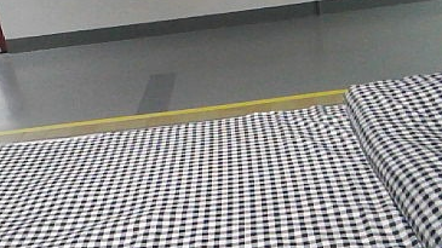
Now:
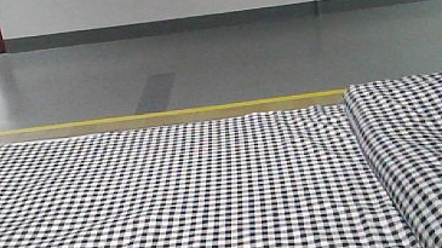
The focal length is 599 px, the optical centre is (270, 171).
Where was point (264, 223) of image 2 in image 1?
[265, 222]
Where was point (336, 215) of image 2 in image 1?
[337, 215]
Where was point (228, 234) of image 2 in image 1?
[229, 233]
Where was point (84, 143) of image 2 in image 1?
[85, 143]
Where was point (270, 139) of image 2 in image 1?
[271, 139]
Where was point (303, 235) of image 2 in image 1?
[304, 234]
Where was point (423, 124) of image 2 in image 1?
[424, 123]
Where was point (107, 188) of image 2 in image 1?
[108, 188]
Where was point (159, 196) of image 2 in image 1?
[160, 196]
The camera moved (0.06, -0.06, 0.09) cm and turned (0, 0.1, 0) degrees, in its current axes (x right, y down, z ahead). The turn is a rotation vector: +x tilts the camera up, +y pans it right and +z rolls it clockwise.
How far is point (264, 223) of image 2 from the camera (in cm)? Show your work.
In image 1: (265, 222)
Lens distortion: small
Corrected for the turn = (265, 222) rotated by (0, -0.1, 0) degrees = (264, 222)
Shift in y = 222 - 223 = -1 px, too small to triangulate
Depth ≈ 102.0 cm
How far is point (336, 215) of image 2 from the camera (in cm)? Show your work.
In image 1: (337, 215)
Lens distortion: small
Corrected for the turn = (337, 215) rotated by (0, -0.1, 0) degrees = (336, 215)
Shift in x = 336 - 336 = 0 px, too small to triangulate
Depth ≈ 101.1 cm
